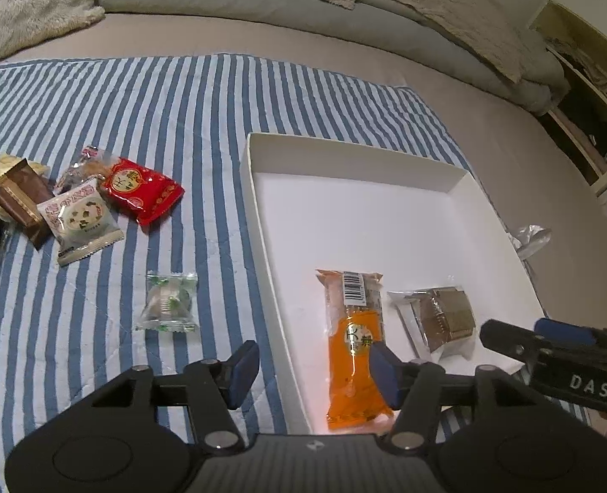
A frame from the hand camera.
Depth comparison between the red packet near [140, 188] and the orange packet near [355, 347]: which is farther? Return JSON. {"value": "red packet"}
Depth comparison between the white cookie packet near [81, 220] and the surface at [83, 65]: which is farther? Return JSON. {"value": "surface at [83, 65]"}
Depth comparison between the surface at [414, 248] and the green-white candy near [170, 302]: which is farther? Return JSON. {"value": "surface at [414, 248]"}
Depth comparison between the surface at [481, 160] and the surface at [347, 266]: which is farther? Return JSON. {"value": "surface at [481, 160]"}
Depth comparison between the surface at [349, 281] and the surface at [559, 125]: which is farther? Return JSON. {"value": "surface at [559, 125]"}
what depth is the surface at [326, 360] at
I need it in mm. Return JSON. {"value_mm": 242}
